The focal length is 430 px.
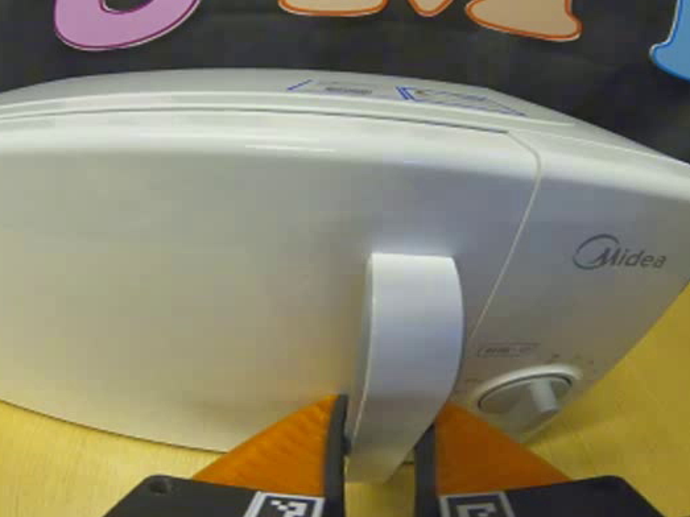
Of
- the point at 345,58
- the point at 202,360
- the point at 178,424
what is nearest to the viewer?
the point at 202,360

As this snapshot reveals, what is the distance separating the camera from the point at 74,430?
0.687 feet

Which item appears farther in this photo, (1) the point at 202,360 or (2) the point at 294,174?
(1) the point at 202,360

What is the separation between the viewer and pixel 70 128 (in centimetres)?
8.5

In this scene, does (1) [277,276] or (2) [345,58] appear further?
(2) [345,58]

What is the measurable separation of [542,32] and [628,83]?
0.131 m

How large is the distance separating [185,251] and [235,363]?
5.2 centimetres

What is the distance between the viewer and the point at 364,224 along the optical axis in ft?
0.314

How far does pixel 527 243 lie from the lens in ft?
0.319

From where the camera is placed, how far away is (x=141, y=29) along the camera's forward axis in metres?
0.414

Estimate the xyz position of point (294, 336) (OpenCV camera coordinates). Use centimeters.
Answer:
(-1.5, 2.6, 12.3)

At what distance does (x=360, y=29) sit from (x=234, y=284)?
43.4 centimetres

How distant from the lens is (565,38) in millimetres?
395

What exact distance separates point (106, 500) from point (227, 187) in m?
0.225

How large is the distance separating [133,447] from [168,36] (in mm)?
496

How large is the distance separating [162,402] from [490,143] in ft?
0.552

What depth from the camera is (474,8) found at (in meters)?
0.390

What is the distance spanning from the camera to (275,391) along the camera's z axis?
0.144 m

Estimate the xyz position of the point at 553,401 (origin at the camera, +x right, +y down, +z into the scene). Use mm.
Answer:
(74, 60, 131)

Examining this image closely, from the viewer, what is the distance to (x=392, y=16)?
1.323ft

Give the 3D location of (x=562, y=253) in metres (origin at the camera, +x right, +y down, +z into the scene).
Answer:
(0.056, -0.001, 0.099)

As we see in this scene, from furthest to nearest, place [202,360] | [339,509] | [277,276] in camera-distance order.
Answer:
1. [202,360]
2. [277,276]
3. [339,509]

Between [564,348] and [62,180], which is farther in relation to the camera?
[564,348]
